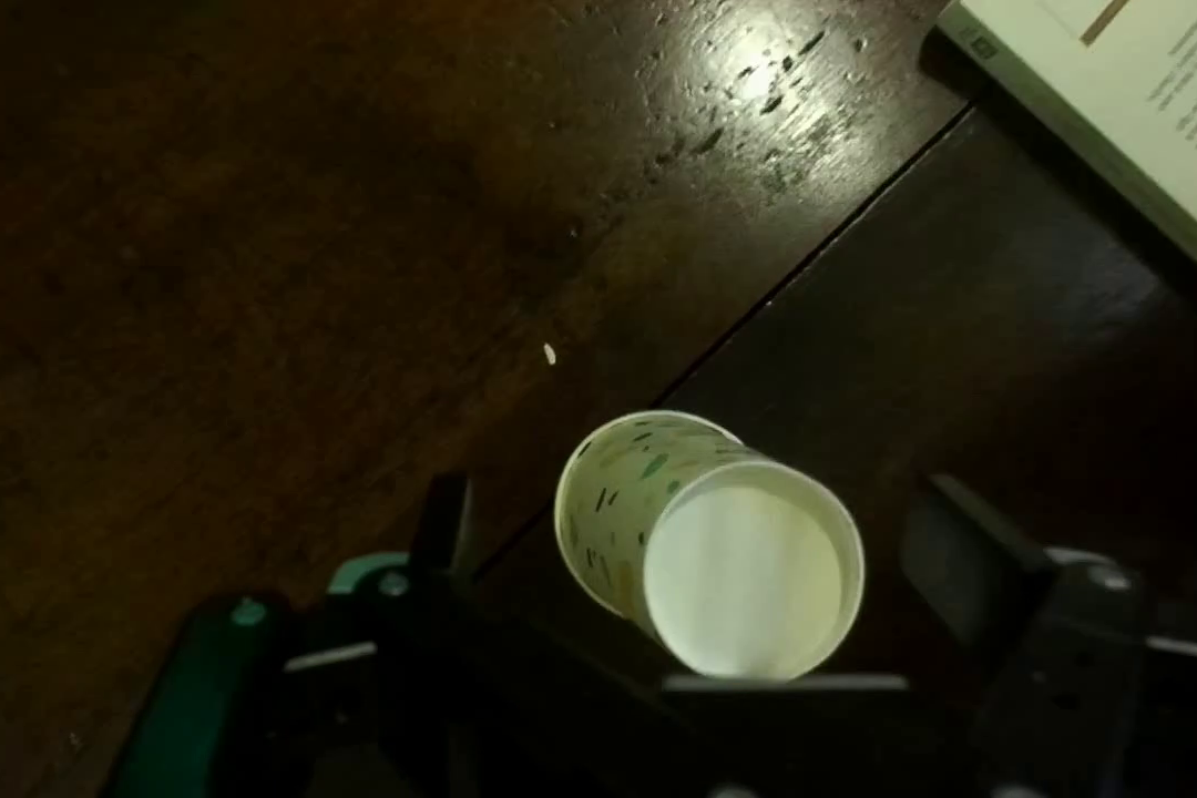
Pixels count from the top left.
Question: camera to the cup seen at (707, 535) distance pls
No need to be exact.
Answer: Approximately 22 centimetres

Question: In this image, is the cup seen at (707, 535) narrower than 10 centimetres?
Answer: Yes

